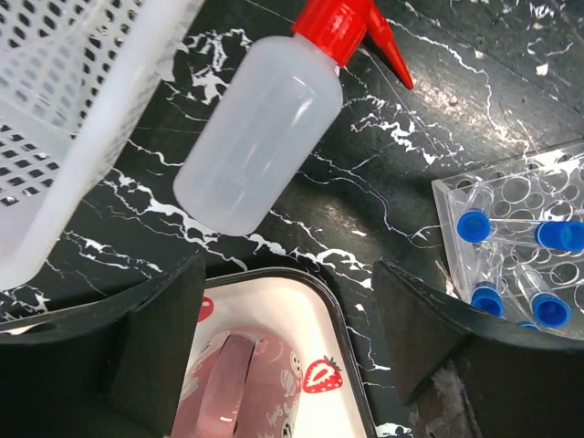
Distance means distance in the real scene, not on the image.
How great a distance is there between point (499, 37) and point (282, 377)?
248 mm

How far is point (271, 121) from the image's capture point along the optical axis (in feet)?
0.602

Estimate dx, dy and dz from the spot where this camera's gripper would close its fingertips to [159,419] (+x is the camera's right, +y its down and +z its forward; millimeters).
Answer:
(-37, 37, -48)

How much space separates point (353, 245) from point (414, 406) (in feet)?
0.508

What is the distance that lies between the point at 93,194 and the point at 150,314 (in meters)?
0.218

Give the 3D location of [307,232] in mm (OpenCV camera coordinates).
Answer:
(10, 7, 254)

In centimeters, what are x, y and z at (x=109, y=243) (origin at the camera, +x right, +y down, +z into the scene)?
(-14.8, 1.7, 28.4)

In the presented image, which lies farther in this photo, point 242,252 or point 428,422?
point 242,252

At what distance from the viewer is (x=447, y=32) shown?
202 mm

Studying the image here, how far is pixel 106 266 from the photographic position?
29.2 cm

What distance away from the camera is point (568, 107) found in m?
0.204

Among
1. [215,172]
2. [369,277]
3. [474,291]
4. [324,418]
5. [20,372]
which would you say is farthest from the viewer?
[324,418]

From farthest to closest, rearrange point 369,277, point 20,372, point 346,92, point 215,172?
1. point 369,277
2. point 346,92
3. point 215,172
4. point 20,372

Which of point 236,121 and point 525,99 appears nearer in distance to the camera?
point 236,121

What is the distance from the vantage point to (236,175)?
0.635 feet

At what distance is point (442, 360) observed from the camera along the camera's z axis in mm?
83

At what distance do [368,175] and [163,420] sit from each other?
18.1 centimetres

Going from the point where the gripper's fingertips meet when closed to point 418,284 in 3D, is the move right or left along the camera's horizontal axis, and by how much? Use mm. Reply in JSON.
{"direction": "right", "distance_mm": 42}

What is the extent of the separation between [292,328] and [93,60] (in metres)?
0.233

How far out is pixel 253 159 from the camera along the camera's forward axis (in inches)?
7.51

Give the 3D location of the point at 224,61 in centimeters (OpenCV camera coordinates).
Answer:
(-4.4, -10.3, 22.7)

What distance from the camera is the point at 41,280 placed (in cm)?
30.8

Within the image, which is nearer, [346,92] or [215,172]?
[215,172]

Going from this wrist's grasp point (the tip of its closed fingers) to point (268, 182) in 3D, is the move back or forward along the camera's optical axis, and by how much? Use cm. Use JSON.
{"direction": "forward", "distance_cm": 5.1}

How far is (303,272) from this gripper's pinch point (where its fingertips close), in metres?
0.100

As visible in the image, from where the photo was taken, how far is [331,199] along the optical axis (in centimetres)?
24.4

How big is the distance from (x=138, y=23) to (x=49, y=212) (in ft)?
0.301
